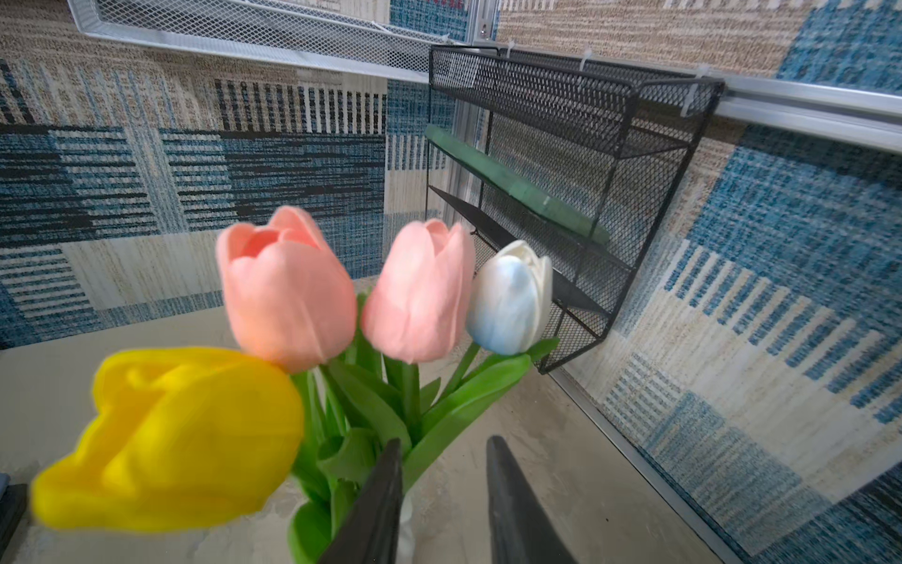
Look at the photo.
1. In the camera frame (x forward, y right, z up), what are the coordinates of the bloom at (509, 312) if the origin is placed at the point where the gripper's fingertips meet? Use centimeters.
(2.6, 2.4, 3.9)
